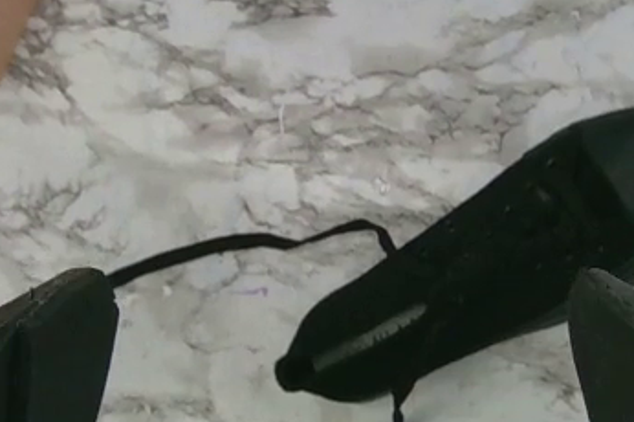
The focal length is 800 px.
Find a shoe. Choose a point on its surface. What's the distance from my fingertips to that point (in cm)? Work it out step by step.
Where the fingertips would meet: at (337, 285), depth ≈ 14.9 cm
Shoe: at (596, 199), depth ≈ 40.0 cm
Forward = object depth - fingertip depth = 40.0 - 14.9 = 25.1 cm
Right of the fingertips ≈ 12.1 cm
Down from the fingertips ≈ -1.1 cm
Distance = √(forward² + right² + down²) = √(25.1² + 12.1² + (-1.1)²) = 27.9 cm
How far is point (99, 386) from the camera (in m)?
0.144
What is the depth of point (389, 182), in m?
0.486
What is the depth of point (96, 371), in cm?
14.1
